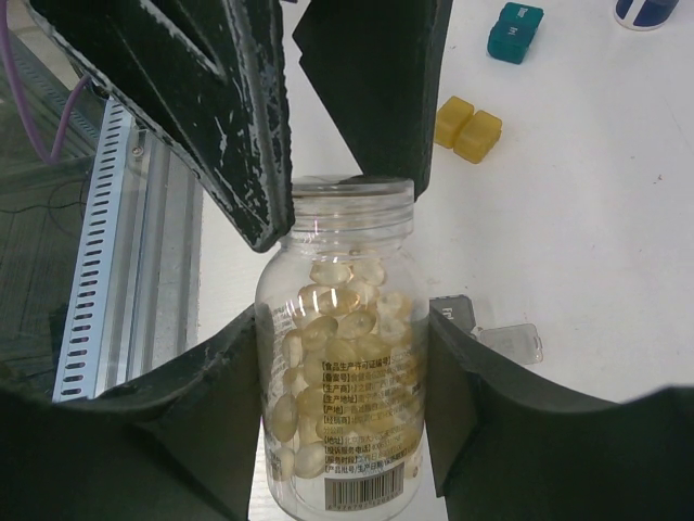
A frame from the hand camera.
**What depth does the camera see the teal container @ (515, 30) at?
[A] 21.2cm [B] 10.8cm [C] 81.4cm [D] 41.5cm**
[D] 41.5cm

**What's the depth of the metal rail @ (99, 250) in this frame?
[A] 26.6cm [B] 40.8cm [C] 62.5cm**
[B] 40.8cm

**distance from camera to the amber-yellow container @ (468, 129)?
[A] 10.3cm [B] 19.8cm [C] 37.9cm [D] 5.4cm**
[C] 37.9cm

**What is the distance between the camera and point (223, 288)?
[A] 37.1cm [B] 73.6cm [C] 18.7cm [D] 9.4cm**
[A] 37.1cm

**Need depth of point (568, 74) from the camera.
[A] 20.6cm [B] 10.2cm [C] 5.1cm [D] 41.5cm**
[D] 41.5cm

